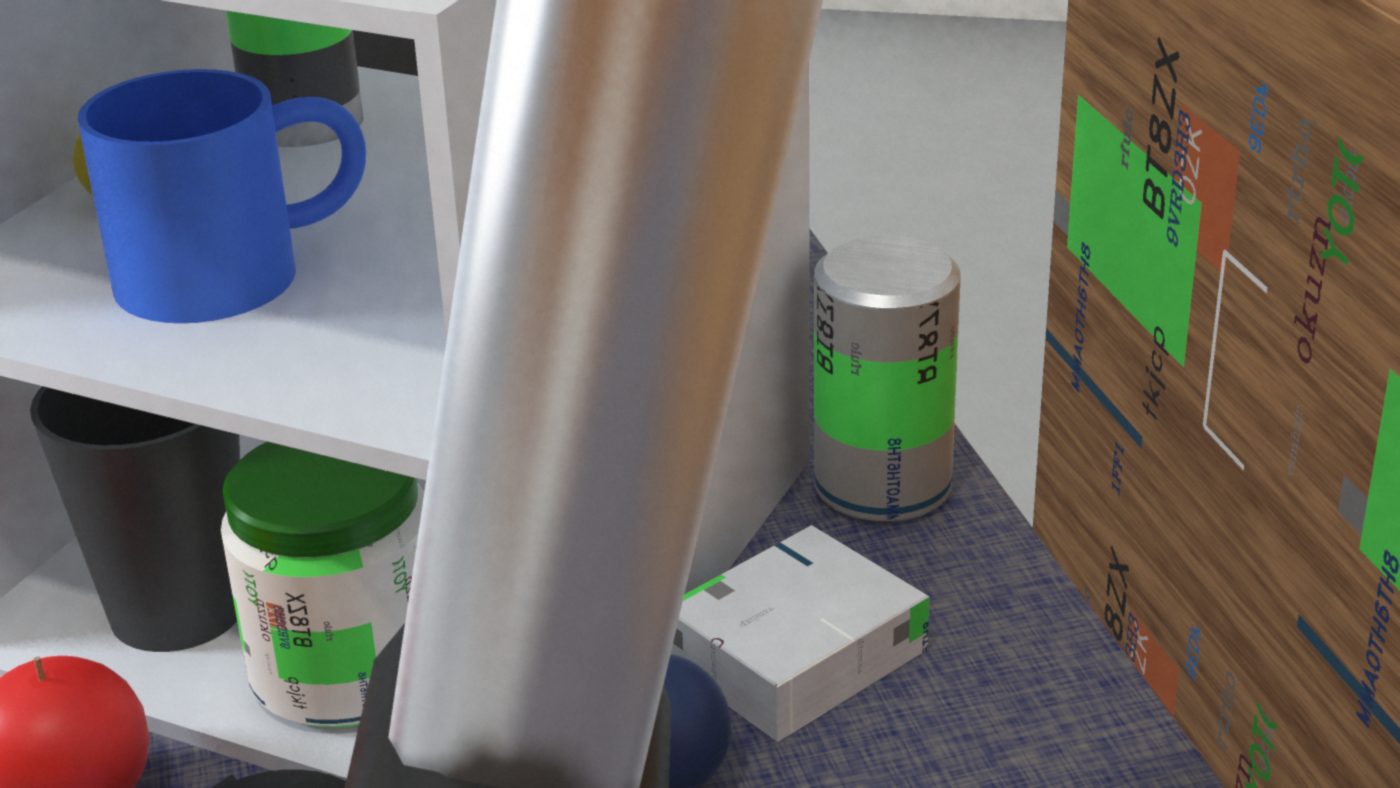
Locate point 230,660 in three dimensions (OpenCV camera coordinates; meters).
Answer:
(-0.201, 0.114, 0.882)

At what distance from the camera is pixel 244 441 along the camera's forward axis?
3.385ft

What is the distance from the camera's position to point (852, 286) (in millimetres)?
915

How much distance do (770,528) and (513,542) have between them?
1.689 feet

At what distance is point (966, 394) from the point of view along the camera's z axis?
2.369 metres

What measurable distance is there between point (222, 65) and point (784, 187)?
0.289 metres

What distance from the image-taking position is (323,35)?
36.07 inches

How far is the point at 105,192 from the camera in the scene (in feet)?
2.556

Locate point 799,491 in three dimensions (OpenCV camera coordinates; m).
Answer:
(0.048, 0.047, 0.995)

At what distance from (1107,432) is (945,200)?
1.508 m

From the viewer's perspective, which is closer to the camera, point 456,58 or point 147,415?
point 456,58

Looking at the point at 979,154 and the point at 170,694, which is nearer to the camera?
the point at 170,694

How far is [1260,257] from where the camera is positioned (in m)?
1.091

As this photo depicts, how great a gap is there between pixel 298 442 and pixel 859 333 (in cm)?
28.4

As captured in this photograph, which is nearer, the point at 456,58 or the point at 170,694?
the point at 456,58

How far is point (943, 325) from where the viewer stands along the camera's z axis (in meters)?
0.922

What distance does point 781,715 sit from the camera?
83.4cm
